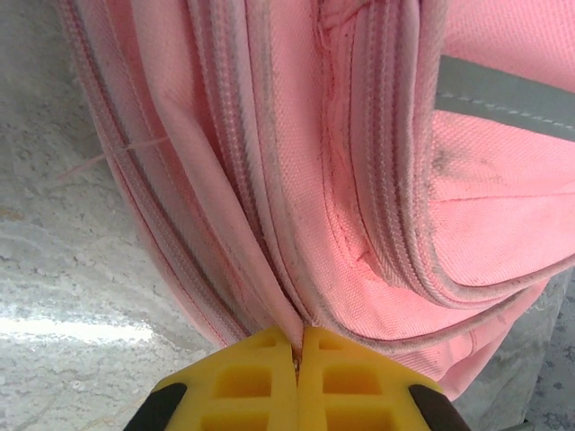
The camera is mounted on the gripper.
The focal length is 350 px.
1. I'd like to know the distance between the surface at x=82, y=341 and the surface at x=42, y=364.
1.6 cm
2. Given the surface at x=69, y=174 and the surface at x=536, y=367, return the one farther from the camera.
1. the surface at x=69, y=174 2. the surface at x=536, y=367
2.
3. Does the gap between the lens and the surface at x=45, y=224 exceed 7.5 cm?
1. No 2. Yes
2.
4. The surface at x=42, y=364: more than 7 cm from the lens or not?
1. Yes 2. No
1.
5. How distant is the surface at x=45, y=224 from the surface at x=29, y=379?
1. 3.4 cm 2. 23.9 cm 3. 12.4 cm 4. 6.5 cm
4.
6. What is the distance between the camera and the surface at x=82, y=341?
1. 15.2 cm 2. 9.0 cm
1.
7. How far away does the surface at x=9, y=173 sit from the point where this was shot?
1. 4.3 cm 2. 7.4 cm 3. 21.7 cm 4. 12.7 cm
4.
8. Judging from the image, how far is the surface at x=69, y=174 from the surface at x=9, y=173?
1. 4.0 cm 2. 1.9 cm
2.
